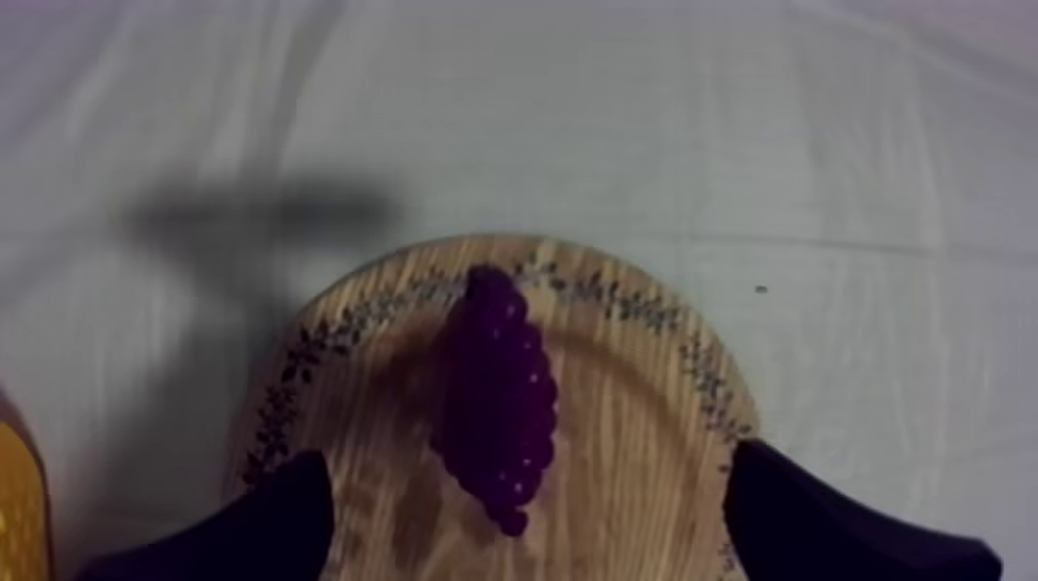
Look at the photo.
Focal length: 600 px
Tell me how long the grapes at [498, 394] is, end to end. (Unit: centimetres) Around 14.3 cm long.
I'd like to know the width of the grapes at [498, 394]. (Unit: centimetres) Probably around 7.1 cm.
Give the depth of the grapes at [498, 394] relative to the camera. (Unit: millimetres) Around 343 mm.
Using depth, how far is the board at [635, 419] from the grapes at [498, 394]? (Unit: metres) My estimate is 0.089 m.
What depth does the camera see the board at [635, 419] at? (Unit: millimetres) It's roughly 362 mm from the lens.
